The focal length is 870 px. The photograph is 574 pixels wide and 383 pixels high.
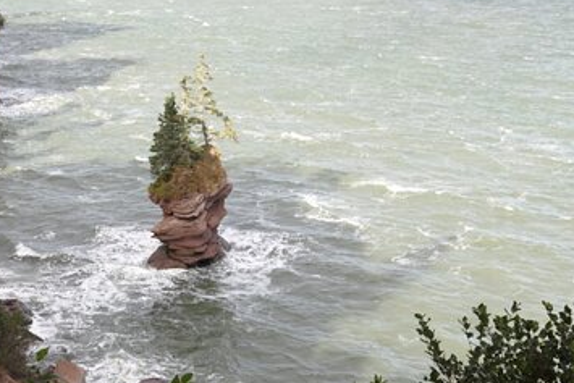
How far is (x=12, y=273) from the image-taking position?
3973 centimetres

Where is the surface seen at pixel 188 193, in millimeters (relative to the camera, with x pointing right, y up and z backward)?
(-4532, -70, -40058)

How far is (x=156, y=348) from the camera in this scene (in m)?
34.4

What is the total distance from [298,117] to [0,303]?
112 feet

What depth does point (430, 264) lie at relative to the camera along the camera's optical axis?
41687 millimetres

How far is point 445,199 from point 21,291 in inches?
926

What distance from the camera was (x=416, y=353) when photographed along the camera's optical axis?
3455cm

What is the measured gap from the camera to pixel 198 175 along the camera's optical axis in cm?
4081

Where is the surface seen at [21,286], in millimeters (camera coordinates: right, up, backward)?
(-11971, -4296, -38418)

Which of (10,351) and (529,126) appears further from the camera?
(529,126)

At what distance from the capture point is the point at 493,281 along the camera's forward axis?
39819mm

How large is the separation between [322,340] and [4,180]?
25384 mm

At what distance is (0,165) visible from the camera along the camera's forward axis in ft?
177

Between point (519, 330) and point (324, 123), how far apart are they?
165 ft

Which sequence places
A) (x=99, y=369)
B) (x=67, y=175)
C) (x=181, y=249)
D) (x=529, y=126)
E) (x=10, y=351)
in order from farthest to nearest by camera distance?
(x=529, y=126) → (x=67, y=175) → (x=181, y=249) → (x=99, y=369) → (x=10, y=351)

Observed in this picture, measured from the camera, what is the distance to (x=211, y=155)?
139ft

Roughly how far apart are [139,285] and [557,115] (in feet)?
121

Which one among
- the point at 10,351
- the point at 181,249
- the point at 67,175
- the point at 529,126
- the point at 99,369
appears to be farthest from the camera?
the point at 529,126

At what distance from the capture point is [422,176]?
52.1 meters

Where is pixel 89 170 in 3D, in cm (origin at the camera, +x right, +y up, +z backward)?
(-1215, 132, -5319)

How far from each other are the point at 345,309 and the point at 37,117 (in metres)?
35.3

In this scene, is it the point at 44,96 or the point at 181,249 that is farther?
the point at 44,96

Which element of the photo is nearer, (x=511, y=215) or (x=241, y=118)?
(x=511, y=215)
